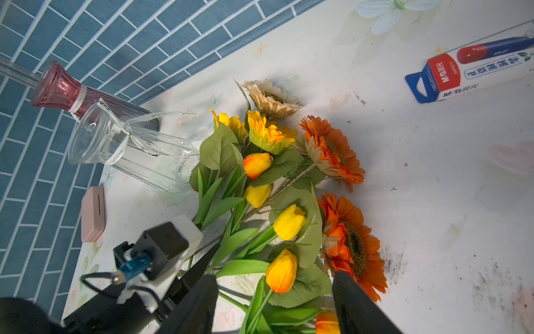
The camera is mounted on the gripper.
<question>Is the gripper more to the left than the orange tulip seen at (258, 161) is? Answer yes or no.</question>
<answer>no</answer>
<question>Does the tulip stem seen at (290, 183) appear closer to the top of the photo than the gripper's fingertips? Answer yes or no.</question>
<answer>Yes.</answer>
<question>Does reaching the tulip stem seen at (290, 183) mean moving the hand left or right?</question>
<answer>The tulip stem seen at (290, 183) lies to the gripper's right.</answer>
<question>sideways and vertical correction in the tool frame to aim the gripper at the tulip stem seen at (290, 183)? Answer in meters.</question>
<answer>The alignment correction needed for the tulip stem seen at (290, 183) in the end effector's frame is 0.028 m to the right and 0.047 m down.</answer>
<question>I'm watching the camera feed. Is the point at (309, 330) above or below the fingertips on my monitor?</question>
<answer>The point at (309, 330) appears below the fingertips in the photo.</answer>
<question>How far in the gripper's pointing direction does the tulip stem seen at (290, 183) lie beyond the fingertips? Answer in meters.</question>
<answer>The approach depth from the fingertips to the tulip stem seen at (290, 183) is about 0.177 m.</answer>
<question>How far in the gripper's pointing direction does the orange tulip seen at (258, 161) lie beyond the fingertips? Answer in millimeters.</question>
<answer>The along-axis distance from the fingertips to the orange tulip seen at (258, 161) works out to 184 mm.</answer>
